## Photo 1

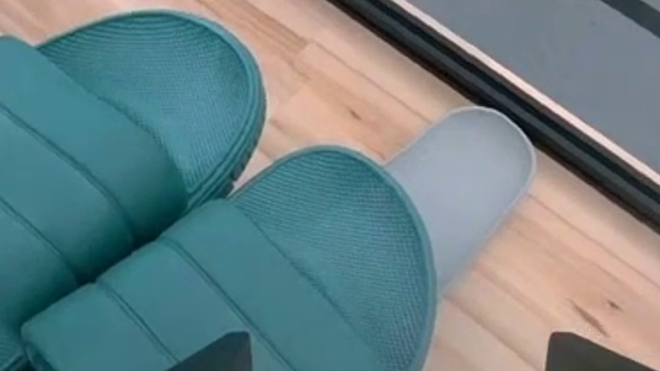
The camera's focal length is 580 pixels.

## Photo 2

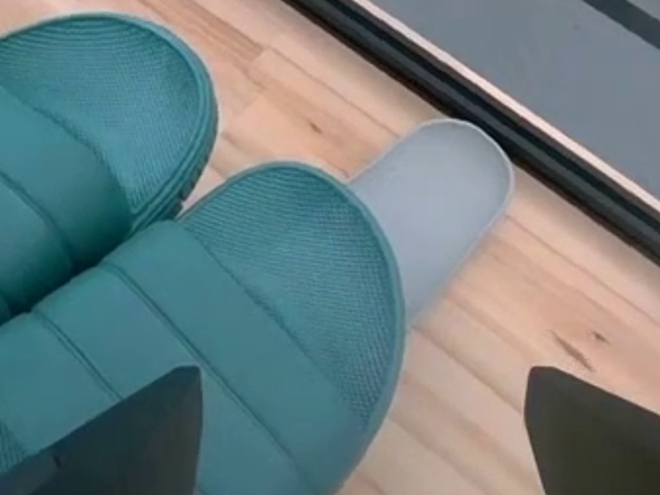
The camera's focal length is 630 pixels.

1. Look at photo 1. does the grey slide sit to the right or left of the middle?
Right.
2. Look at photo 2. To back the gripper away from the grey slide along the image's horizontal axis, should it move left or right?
Left.
